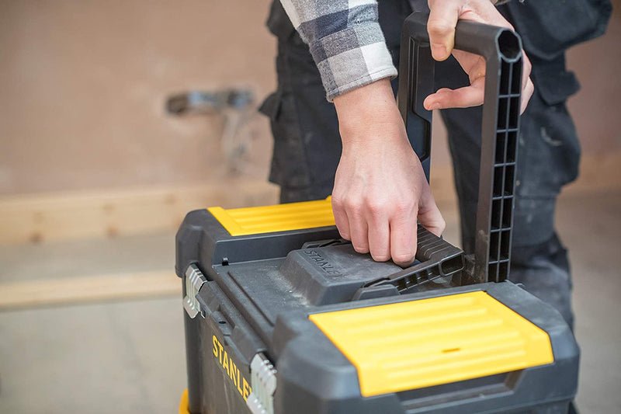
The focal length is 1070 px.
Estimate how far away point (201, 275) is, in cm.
119.9
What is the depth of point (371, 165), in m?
1.101
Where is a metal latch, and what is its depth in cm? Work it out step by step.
Location: (192, 290)
Edges: (191, 317), (194, 264)
Span in the image = sqrt((194 - 191)**2 + (317 - 264)**2) = 53 px
True span ~ 6.0 cm
Distance from the camera = focal length * true span / span in the image = 1070 * 6.0 / 53 = 121.1 cm
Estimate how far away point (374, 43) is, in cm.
114.6
